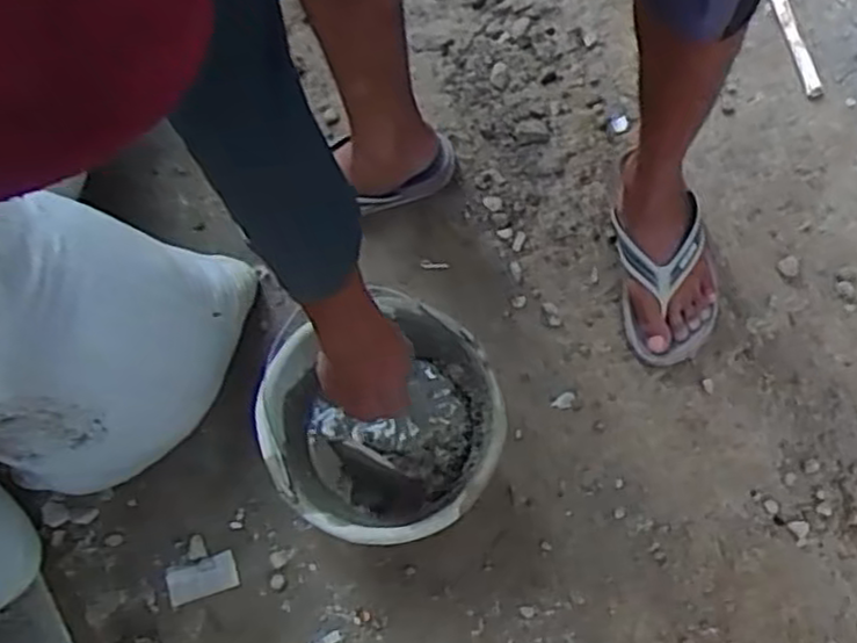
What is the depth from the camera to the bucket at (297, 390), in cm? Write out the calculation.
Edges: (380, 285), (380, 545)
Actual size parallel to the image plane ≈ 27.1 cm
Size in pixels = 545 − 285 = 260 px
Focal length ≈ 830 px
Distance from the camera = focal length × actual size ÷ size in pixels = 830 × 27.1 ÷ 260 = 86.5 cm
